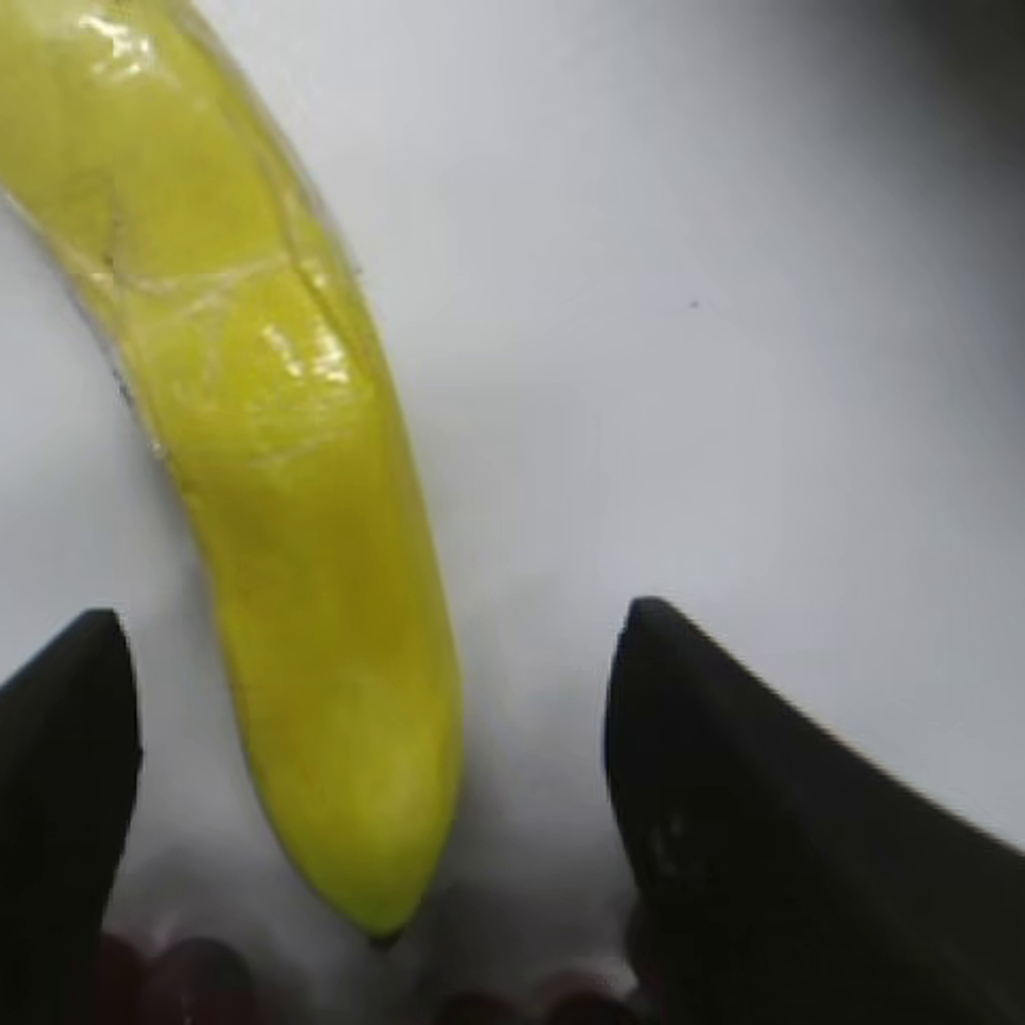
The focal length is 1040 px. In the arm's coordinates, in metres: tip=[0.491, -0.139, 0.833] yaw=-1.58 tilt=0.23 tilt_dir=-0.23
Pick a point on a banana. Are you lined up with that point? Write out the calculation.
Banana: pixel (109, 112)
Where the gripper would land: (371, 641)
Offset right in the picture ~ -0.031 m
Offset up in the picture ~ 0.067 m
Picture right, in the arm's axes = (cos(yaw), sin(yaw)) = (cos(-1.58), sin(-1.58)) = (-0.009, -1.000)
Picture up, in the arm's axes = (-sin(yaw), cos(yaw)) = (1.000, -0.009)
Move = offset right * picture right + offset up * picture up = -0.031 * (-0.009, -1.000) + 0.067 * (1.000, -0.009) = (0.067, 0.030) m
Target = tip + move = (0.491, -0.139) + (0.067, 0.030) = (0.558, -0.109) m
Distance to move = sqrt(0.067**2 + 0.030**2) = 0.073 m
Lined up (within 0.02 m)? 0.073 >= 0.02, so no
